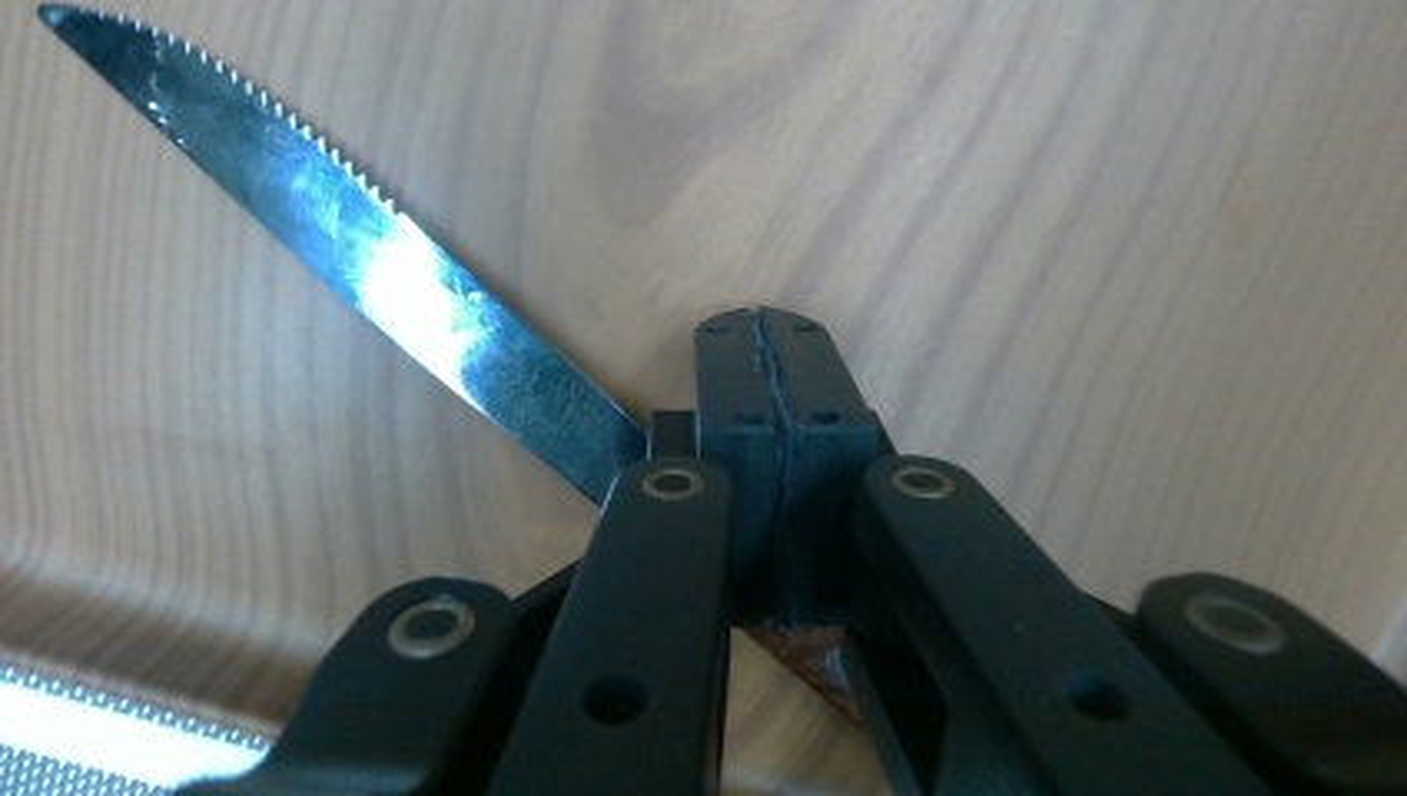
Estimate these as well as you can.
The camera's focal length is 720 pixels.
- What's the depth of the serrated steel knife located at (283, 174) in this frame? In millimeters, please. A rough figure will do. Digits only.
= 103
